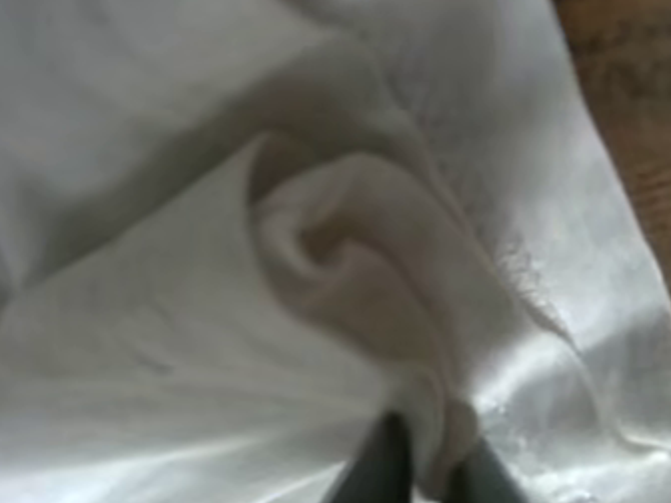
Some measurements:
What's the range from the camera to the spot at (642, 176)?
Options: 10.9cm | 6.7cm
6.7cm
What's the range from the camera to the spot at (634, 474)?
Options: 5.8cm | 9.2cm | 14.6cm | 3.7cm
9.2cm
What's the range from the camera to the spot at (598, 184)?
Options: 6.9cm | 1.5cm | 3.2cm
6.9cm
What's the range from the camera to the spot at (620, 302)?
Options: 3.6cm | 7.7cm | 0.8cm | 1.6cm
7.7cm
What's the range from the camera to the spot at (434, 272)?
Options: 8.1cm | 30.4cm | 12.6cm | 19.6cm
8.1cm
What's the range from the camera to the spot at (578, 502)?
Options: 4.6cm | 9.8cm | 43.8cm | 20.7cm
9.8cm
